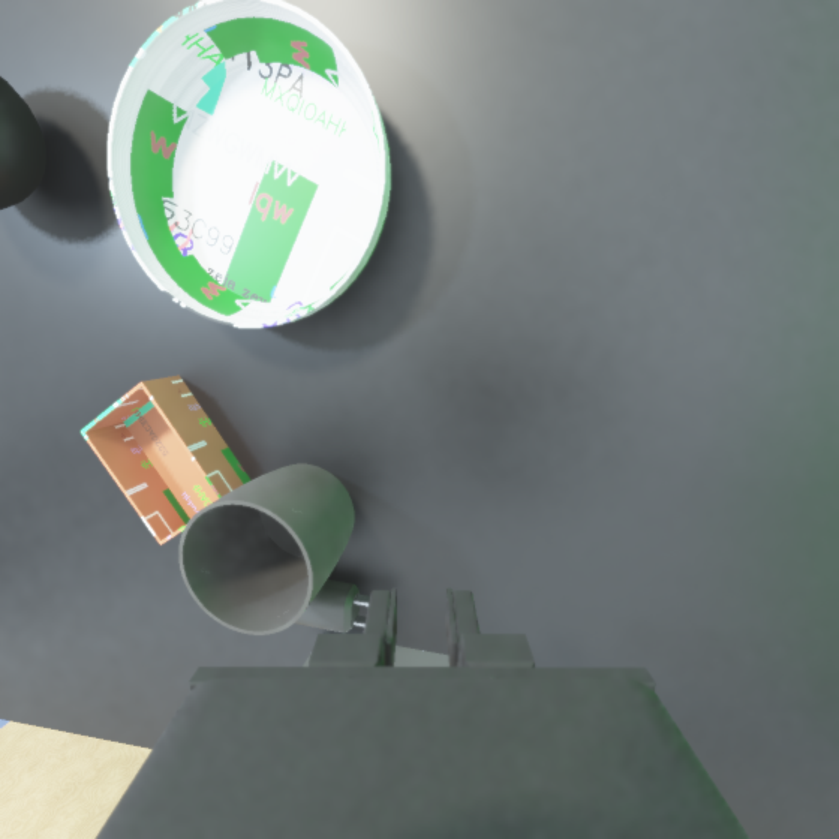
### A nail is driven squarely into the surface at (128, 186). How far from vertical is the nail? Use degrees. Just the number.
83

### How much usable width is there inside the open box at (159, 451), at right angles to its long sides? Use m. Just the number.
0.05

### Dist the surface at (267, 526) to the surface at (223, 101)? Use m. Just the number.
0.21

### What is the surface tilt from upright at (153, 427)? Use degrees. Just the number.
90

